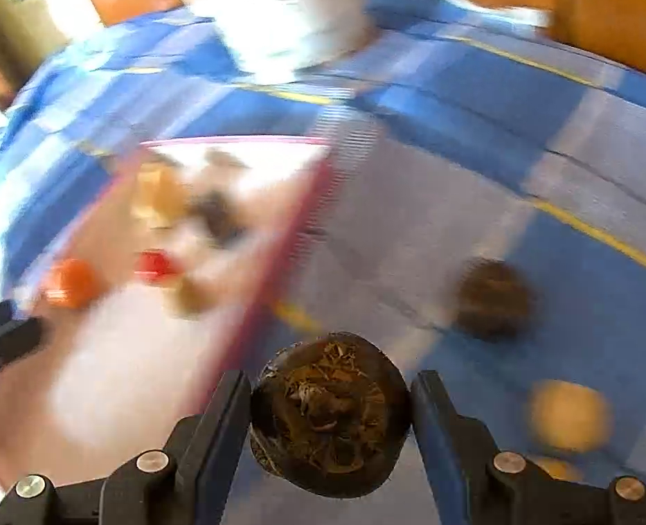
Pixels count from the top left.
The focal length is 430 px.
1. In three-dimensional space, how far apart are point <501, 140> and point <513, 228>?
~7.6 cm
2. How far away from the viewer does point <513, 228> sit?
~23.4 cm
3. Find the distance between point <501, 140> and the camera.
~27.2 cm
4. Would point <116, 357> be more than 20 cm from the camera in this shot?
Yes
